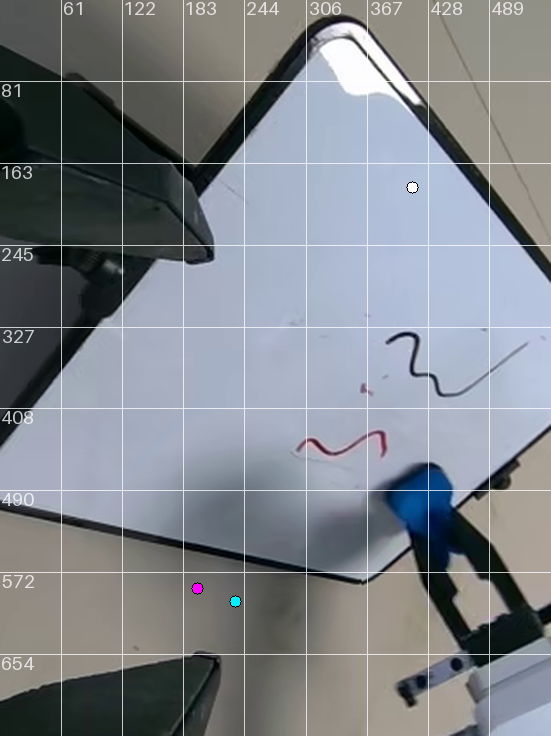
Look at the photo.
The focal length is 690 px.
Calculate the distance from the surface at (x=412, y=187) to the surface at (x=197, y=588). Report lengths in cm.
9.1
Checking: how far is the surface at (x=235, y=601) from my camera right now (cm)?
15.1
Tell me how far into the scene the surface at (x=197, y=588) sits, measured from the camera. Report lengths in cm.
14.3
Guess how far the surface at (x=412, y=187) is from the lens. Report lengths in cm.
9.7
